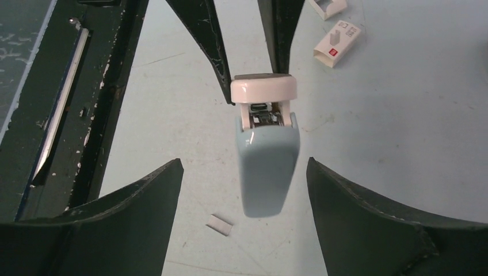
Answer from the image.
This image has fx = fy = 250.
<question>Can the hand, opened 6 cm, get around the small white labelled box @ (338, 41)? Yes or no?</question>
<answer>yes</answer>
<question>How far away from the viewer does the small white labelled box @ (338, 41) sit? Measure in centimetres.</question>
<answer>Maybe 30 cm.</answer>
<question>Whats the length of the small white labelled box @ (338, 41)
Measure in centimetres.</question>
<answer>Looks like 6 cm.</answer>
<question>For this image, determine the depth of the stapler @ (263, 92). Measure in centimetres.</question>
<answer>I'd say 10 cm.</answer>
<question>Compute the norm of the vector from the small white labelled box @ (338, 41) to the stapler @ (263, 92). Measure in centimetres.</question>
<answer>Roughly 24 cm in a straight line.</answer>
